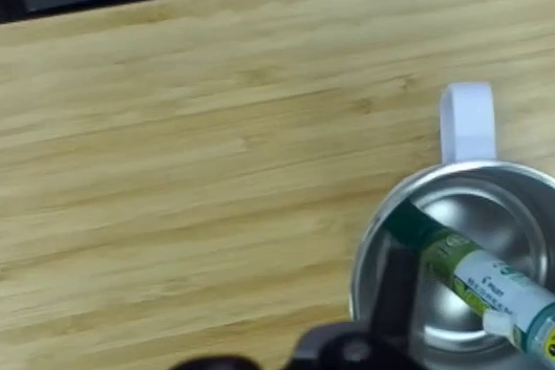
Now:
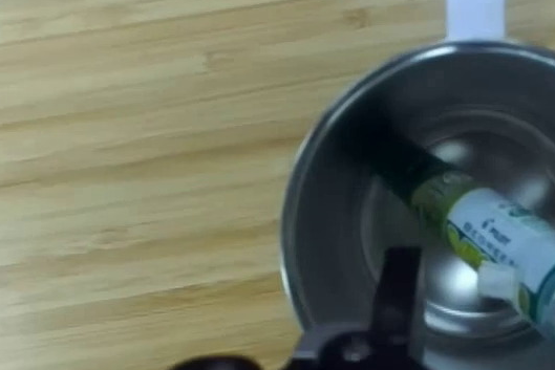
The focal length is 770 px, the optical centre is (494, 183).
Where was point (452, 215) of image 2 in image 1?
[458, 271]
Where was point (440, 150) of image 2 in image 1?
[434, 207]
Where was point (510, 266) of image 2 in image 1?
[506, 313]
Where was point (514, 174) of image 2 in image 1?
[490, 224]
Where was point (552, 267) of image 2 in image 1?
[536, 314]
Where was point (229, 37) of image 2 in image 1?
[262, 124]
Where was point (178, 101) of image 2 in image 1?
[223, 176]
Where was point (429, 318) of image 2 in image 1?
[429, 336]
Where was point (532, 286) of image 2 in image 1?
[522, 327]
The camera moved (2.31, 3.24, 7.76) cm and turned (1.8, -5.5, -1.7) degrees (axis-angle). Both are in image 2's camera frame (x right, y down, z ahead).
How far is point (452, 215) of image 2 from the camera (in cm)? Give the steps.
Same point in image 1: (458, 271)
Lens distortion: small
Corrected for the turn = (458, 271) rotated by (-1.8, 5.5, 1.7) degrees = (529, 296)
Shift in y = 296 - 215 = 81 px
Pixels from centre = 296 - 183 = 113 px
Depth = (focal length × move down - pixels from centre × move ahead) / shift = (770 × 3.24 - 113 × 7.76) / 81 = (2494.8 - 876.88) / 81 = 1617.92 / 81 = 20.0 cm
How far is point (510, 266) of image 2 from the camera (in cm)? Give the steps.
Same point in image 1: (506, 313)
Lens distortion: small
Corrected for the turn = (506, 313) rotated by (-1.8, 5.5, 1.7) degrees = (576, 340)
Shift in y = 340 - 266 = 74 px
Pixels from centre = 340 - 183 = 157 px
Depth = (focal length × move down - pixels from centre × move ahead) / shift = (770 × 3.24 - 157 × 7.76) / 74 = (2494.8 - 1218.32) / 74 = 1276.48 / 74 = 17.2 cm
